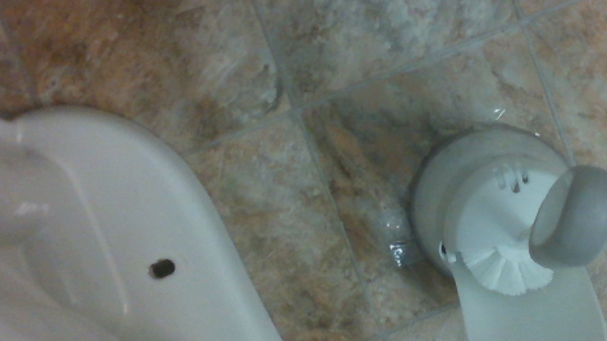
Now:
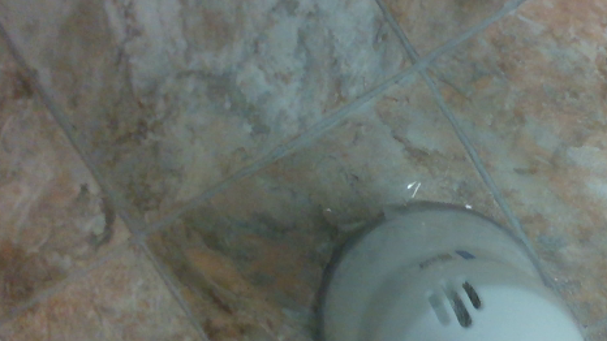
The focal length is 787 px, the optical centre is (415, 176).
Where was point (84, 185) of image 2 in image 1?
[266, 65]
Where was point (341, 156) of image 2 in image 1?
[452, 79]
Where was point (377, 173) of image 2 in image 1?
[475, 97]
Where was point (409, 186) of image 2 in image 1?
[496, 111]
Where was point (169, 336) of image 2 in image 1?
[305, 186]
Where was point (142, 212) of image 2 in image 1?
[302, 93]
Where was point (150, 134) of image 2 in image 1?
[319, 37]
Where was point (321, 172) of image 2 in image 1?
[434, 88]
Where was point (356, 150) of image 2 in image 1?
[463, 76]
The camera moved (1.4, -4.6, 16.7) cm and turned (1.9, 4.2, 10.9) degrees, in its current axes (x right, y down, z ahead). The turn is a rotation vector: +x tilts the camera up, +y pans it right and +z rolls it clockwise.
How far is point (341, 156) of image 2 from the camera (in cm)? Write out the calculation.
Match in image 1: (452, 79)
Lens distortion: small
With the camera's turn undone = (452, 79) rotated by (-1.9, -4.2, -10.9) degrees = (378, 105)
Disparity in y = 105 - 156 = -51 px
Pixels from centre = 105 - 176 = -71 px
Depth = (focal length * move down - pixels from centre * move ahead) / disparity = (787 * (-4.6) - (-71) * 16.7) / (-51) = (-3620.2 - (-1185.7)) / (-51) = -2434.5 / (-51) = 47.7 cm
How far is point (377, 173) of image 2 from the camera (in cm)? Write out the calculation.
Match in image 1: (475, 97)
Lens distortion: small
With the camera's turn undone = (475, 97) rotated by (-1.9, -4.2, -10.9) degrees = (404, 119)
Disparity in y = 119 - 173 = -54 px
Pixels from centre = 119 - 176 = -57 px
Depth = (focal length * move down - pixels from centre * move ahead) / disparity = (787 * (-4.6) - (-57) * 16.7) / (-54) = (-3620.2 - (-951.9)) / (-54) = -2668.3 / (-54) = 49.4 cm
